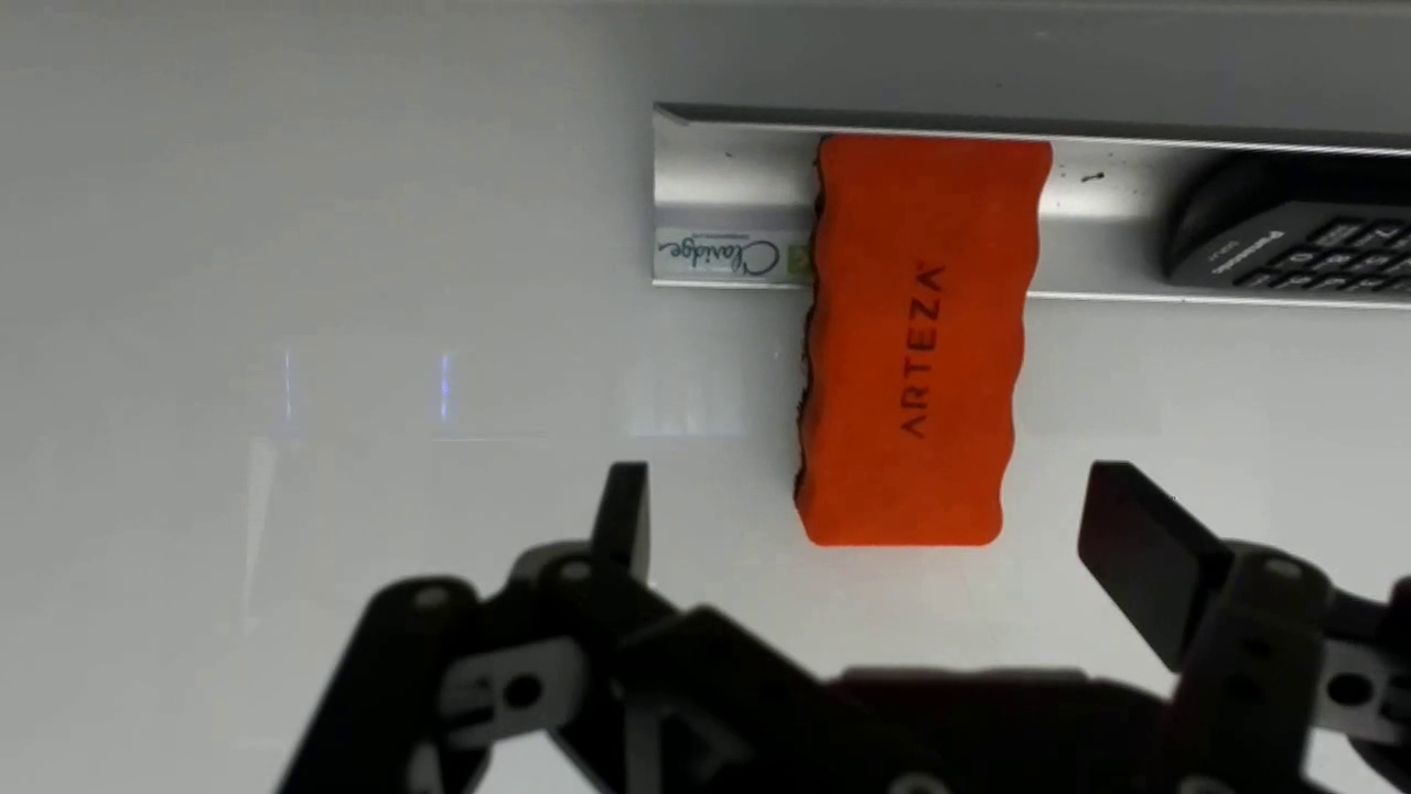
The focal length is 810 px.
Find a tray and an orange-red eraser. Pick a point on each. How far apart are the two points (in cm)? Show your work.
Tray: at (726, 183), depth: about 23.6 cm
Orange-red eraser: at (921, 342), depth: about 20.5 cm
Gap across the image: about 6.9 cm
Depth gap = 23.6 - 20.5 = 3.1 cm
Distance = sqrt(gap across the image^2 + depth gap^2) = sqrt(6.9^2 + 3.1^2) = 7.6 cm
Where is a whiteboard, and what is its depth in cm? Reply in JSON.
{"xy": [331, 220], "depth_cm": 25.6}
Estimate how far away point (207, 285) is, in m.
0.257
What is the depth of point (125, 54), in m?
0.247
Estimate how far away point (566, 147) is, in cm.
25.6
